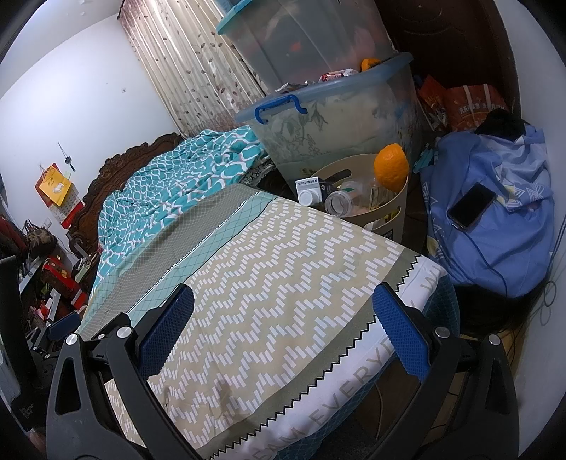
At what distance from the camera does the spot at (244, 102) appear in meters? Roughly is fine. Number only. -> 1.4
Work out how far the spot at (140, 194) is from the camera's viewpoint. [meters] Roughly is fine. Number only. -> 1.7
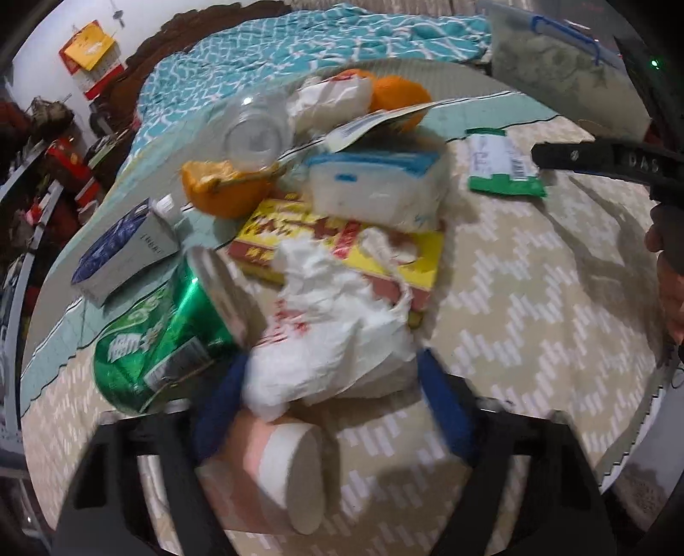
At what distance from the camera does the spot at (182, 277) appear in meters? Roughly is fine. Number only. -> 0.1
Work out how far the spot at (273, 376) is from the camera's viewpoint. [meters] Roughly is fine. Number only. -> 0.1
